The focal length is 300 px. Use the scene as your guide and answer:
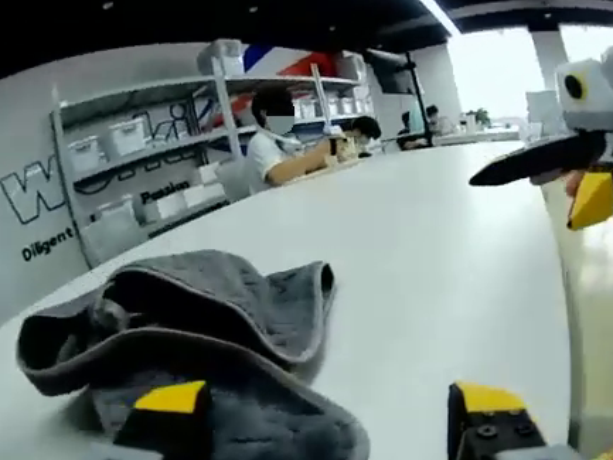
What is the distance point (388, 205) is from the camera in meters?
0.619

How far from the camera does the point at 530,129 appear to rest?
3.728 meters

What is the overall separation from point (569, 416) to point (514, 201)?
449 mm

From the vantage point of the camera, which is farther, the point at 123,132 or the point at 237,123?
the point at 237,123

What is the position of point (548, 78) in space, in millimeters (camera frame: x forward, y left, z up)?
(3502, -4169, 2878)

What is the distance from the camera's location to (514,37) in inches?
140.46

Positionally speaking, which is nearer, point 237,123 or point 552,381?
point 552,381

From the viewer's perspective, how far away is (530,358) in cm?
14.8

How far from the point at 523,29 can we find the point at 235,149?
5.437m

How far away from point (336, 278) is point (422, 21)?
18.038 ft

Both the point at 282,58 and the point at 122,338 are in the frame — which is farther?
the point at 282,58

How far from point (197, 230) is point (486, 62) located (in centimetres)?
564.4

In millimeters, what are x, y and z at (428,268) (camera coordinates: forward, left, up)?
(318, -138, -43)

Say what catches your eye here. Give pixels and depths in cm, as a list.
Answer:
- grey towel [203, 348]: 18.8 cm
- white tabletop [465, 278]: 27.4 cm

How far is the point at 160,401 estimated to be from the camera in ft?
0.278

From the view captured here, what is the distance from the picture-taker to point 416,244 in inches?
15.32

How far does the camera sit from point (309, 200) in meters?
0.898

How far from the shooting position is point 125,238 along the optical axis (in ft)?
4.639
